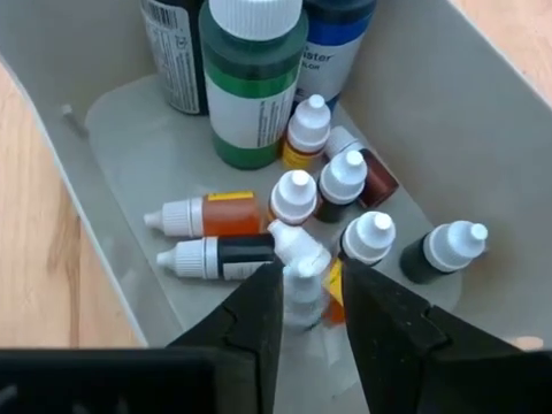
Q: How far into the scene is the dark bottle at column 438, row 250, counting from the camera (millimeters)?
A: 137 millimetres.
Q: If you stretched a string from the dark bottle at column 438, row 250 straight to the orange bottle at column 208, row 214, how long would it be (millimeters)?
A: 89 millimetres.
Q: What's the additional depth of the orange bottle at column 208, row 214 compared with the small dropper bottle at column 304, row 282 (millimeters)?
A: 24 millimetres.
